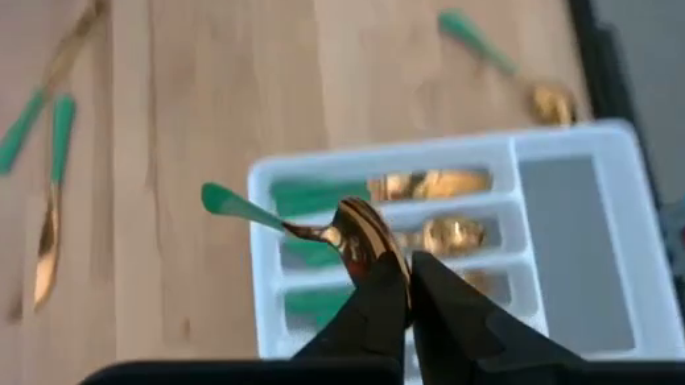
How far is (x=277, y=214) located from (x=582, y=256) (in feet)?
1.044

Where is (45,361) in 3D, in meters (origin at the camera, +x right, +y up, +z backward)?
(-0.296, -0.169, -0.431)

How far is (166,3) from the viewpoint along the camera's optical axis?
19.94 inches

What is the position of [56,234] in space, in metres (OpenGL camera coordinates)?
(-0.301, -0.044, -0.457)

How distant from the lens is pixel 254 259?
401 mm

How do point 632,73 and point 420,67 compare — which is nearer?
point 420,67

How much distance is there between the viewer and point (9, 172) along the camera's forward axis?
472 mm

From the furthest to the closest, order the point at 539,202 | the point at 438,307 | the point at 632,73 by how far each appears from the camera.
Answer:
the point at 632,73, the point at 539,202, the point at 438,307

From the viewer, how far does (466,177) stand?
1.482 feet

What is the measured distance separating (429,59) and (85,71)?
15.43 inches

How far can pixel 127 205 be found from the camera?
1.512ft

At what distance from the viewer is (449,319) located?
0.229 ft

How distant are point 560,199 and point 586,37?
19.4 cm

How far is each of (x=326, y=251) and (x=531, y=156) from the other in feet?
0.778

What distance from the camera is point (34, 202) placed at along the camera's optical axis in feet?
1.524

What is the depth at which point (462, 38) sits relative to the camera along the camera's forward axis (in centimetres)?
48.7

